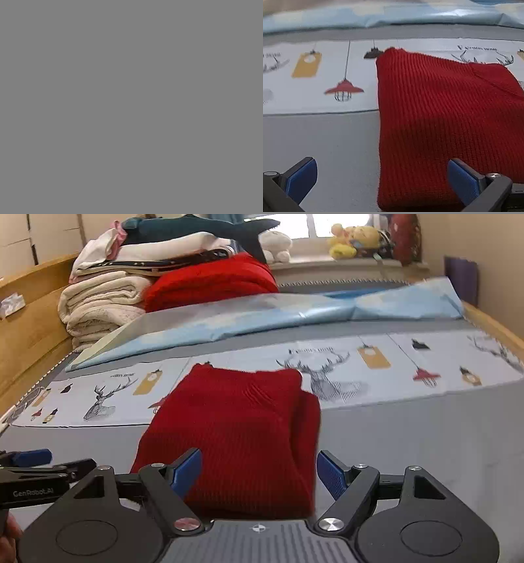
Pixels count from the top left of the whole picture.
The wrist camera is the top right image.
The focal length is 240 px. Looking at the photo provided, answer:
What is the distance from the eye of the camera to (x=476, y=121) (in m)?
0.288

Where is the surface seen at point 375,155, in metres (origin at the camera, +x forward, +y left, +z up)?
(0.363, 0.026, -0.075)

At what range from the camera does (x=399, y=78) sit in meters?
0.365

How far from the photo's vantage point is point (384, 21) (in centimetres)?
78.3

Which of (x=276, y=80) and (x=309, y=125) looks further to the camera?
(x=276, y=80)

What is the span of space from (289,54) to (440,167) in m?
0.532

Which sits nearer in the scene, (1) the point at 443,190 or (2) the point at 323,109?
(1) the point at 443,190

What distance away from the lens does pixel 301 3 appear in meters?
0.817

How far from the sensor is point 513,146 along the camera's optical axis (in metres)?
0.268

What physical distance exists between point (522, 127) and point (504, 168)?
0.071 metres

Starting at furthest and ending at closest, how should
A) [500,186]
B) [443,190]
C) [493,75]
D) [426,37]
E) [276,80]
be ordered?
[426,37], [276,80], [493,75], [443,190], [500,186]

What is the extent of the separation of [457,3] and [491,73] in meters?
0.647

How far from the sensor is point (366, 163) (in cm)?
35.2

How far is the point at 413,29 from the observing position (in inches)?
29.73

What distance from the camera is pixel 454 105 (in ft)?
1.030

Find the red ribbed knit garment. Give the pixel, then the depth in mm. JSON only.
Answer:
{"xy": [456, 119], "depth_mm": 286}

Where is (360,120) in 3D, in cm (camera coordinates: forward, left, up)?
(42.3, 5.8, -2.6)
